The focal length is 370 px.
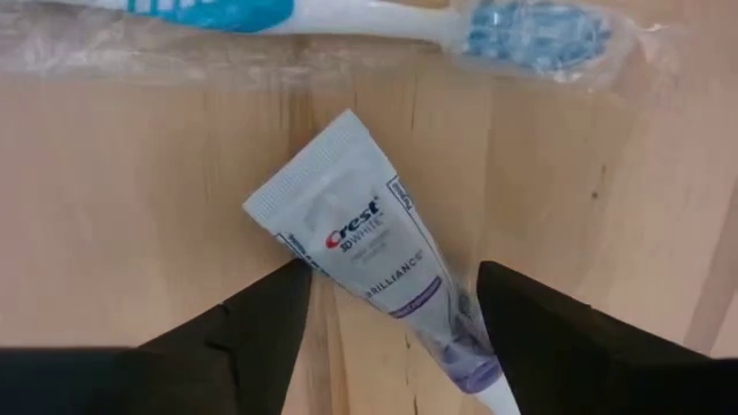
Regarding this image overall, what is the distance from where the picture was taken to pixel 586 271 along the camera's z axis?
0.118 meters

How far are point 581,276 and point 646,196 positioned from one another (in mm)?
30

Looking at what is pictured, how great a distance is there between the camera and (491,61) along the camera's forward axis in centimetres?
9.0

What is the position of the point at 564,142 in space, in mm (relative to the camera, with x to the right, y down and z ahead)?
(55, -18, 102)

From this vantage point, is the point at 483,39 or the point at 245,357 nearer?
the point at 245,357

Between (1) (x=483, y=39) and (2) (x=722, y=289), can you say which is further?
(2) (x=722, y=289)

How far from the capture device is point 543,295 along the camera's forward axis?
8.0 centimetres

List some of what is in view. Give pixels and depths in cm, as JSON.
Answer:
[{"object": "small white tube", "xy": [371, 271], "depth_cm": 9.2}, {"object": "wrapped blue-and-white toothbrush", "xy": [345, 17], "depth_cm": 8.4}]

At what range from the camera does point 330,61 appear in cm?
8.9

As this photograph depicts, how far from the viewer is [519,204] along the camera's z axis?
0.354 ft

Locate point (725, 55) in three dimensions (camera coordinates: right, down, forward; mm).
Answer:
(95, -40, 98)

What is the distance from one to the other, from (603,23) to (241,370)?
112mm

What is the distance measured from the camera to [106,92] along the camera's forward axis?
0.087 m

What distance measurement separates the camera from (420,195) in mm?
104

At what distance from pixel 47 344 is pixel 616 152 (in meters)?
0.174

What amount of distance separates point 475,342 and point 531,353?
0.029 m

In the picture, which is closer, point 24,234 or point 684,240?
point 24,234

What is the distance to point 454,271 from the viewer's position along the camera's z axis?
0.114 metres
